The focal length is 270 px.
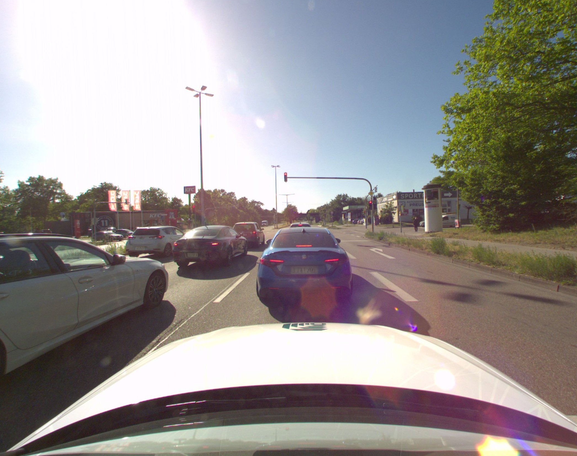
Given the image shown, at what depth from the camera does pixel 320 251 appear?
468 cm

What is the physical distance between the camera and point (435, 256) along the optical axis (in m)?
10.8

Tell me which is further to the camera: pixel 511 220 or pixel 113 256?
pixel 511 220

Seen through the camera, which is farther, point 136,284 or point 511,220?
point 511,220

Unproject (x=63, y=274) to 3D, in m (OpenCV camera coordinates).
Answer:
(-2.62, 0.53, 3.28)

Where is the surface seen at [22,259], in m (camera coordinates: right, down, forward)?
(-3.98, 0.47, 4.23)

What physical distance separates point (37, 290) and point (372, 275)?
21.9 feet

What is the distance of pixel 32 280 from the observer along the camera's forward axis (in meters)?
2.93

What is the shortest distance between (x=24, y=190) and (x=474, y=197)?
102 meters

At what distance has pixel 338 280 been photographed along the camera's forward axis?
4612 millimetres

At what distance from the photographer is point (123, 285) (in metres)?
4.22

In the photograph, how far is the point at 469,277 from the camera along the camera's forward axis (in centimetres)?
699

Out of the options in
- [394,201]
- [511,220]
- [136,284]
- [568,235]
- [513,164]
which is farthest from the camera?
[394,201]

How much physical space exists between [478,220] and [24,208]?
102268 mm

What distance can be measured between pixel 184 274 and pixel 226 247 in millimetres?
1588

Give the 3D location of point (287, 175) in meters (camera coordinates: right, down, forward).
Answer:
(-0.07, -4.78, 24.60)

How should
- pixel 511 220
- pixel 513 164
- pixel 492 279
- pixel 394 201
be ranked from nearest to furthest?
pixel 492 279 < pixel 511 220 < pixel 513 164 < pixel 394 201

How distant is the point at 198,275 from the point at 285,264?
4332mm

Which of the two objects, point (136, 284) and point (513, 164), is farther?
point (513, 164)

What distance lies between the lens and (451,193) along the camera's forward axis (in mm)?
52976

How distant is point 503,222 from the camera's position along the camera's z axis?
14.0 meters

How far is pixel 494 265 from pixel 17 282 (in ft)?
32.9

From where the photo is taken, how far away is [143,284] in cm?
469
